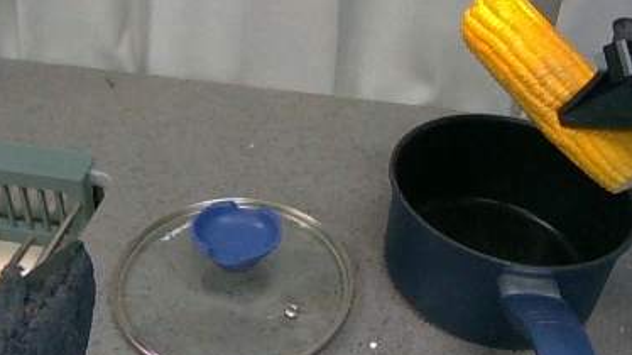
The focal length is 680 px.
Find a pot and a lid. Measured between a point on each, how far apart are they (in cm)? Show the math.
Pot: at (504, 239), depth ≈ 53.2 cm
Lid: at (245, 320), depth ≈ 45.4 cm
Gap across the image ≈ 20.2 cm
Depth gap = 53.2 - 45.4 = 7.8 cm
Straight-line distance = √(gap across the image² + depth gap²) = √(20.2² + 7.8²) = 21.7 cm
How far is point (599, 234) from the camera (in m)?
0.48
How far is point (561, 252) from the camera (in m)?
0.52
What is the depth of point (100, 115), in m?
0.66
